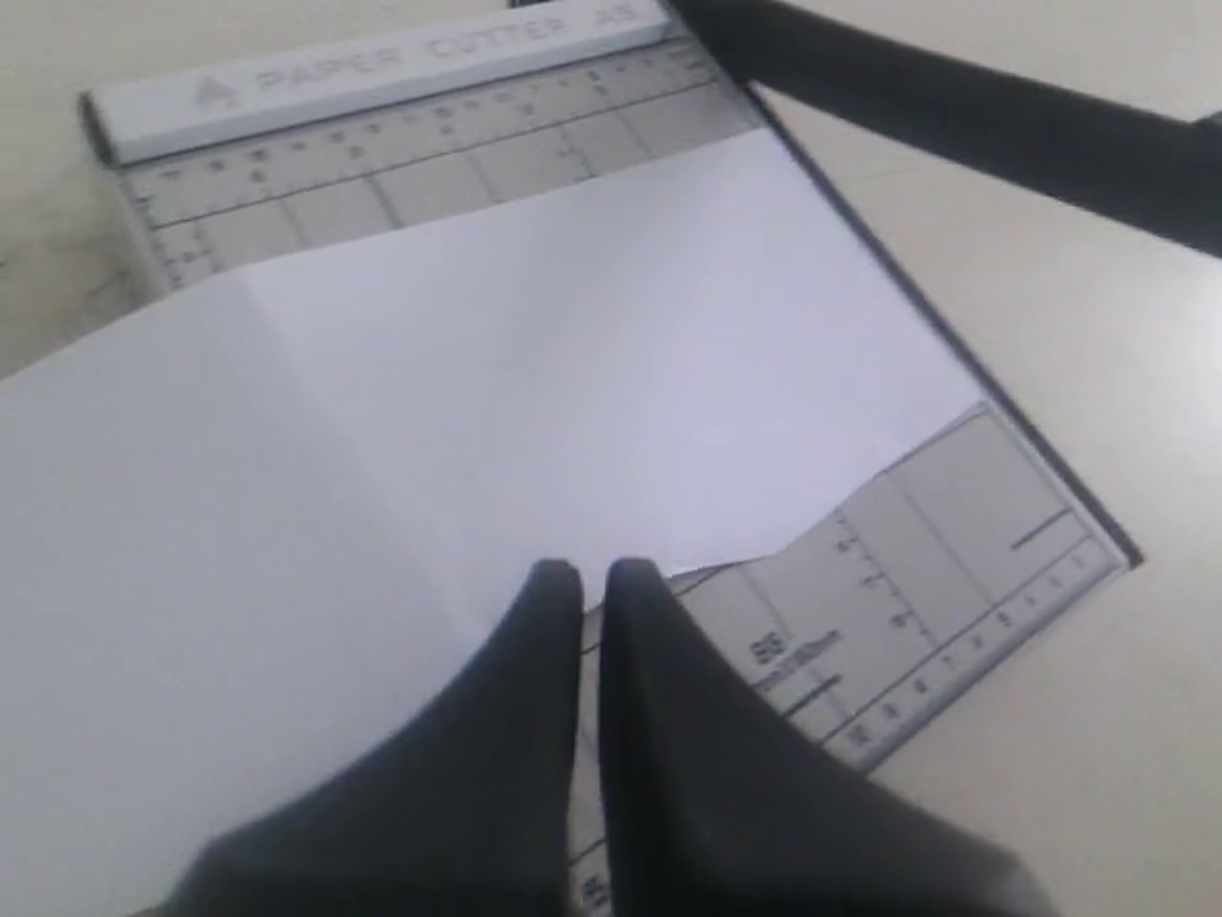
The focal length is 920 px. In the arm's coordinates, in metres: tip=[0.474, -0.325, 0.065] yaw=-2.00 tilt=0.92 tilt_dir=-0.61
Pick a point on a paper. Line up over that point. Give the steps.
Paper: pixel (281, 488)
Spot straight below the gripper: (508, 734)
Offset right in the picture ≈ -0.049 m
Offset up in the picture ≈ 0.044 m
Picture right, in the arm's axes = (cos(yaw), sin(yaw)) = (cos(-2.00), sin(-2.00)) = (-0.416, -0.909)
Picture up, in the arm's axes = (-sin(yaw), cos(yaw)) = (0.909, -0.416)
Move = offset right * picture right + offset up * picture up = -0.049 * (-0.416, -0.909) + 0.044 * (0.909, -0.416) = (0.060, 0.026) m
Target = tip + move = (0.474, -0.325) + (0.060, 0.026) = (0.534, -0.299) m
Distance to move = sqrt(0.060^2 + 0.026^2) = 0.065 m
Lined up already (within 0.02 m)? 0.065 >= 0.02, so no
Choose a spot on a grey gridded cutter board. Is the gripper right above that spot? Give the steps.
Grey gridded cutter board: pixel (871, 621)
Spot straight below the gripper: (508, 734)
Offset right in the picture ≈ 0.080 m
Offset up in the picture ≈ 0.029 m
Picture right, in the arm's axes = (cos(yaw), sin(yaw)) = (cos(-2.00), sin(-2.00)) = (-0.416, -0.909)
Picture up, in the arm's axes = (-sin(yaw), cos(yaw)) = (0.909, -0.416)
Move = offset right * picture right + offset up * picture up = 0.080 * (-0.416, -0.909) + 0.029 * (0.909, -0.416) = (-0.007, -0.085) m
Target = tip + move = (0.474, -0.325) + (-0.007, -0.085) = (0.467, -0.410) m
Distance to move = sqrt((-0.007)^2 + (-0.085)^2) = 0.085 m
Lined up (within 0.02 m)? 0.085 >= 0.02, so no
